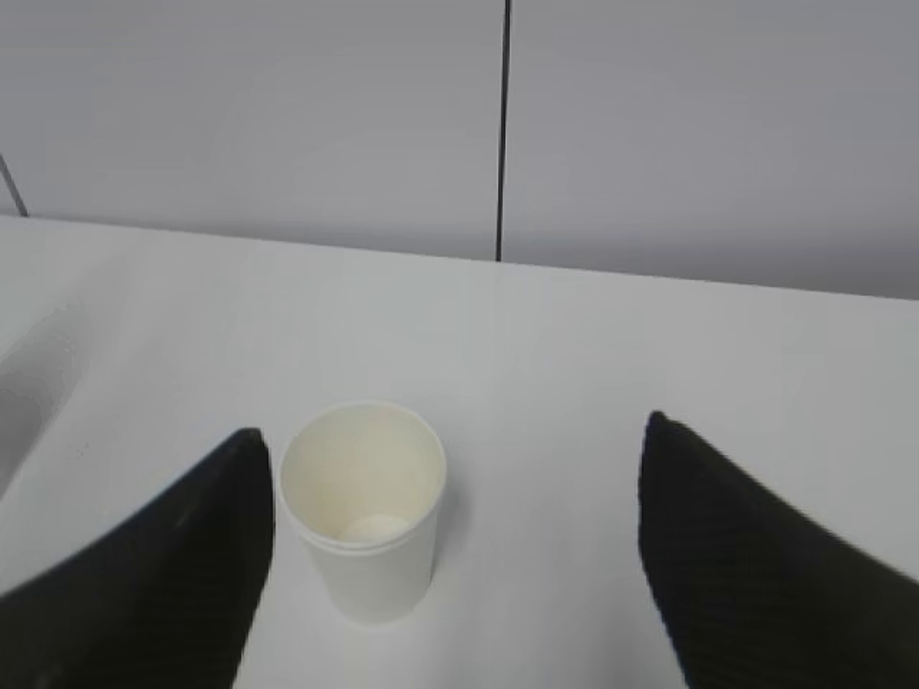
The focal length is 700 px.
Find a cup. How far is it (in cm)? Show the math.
Pixel: (362, 505)
Opposite edges: (341, 610), (375, 402)
Size in pixels = sqrt((375 - 341)^2 + (610 - 402)^2) = 211 px
Physical size ≈ 10.2 cm
Distance = focal length * physical size / size in pixels = 700 * 10.2 / 211 = 33.8 cm
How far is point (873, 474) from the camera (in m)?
0.405
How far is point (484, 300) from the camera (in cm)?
52.1
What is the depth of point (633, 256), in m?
0.554
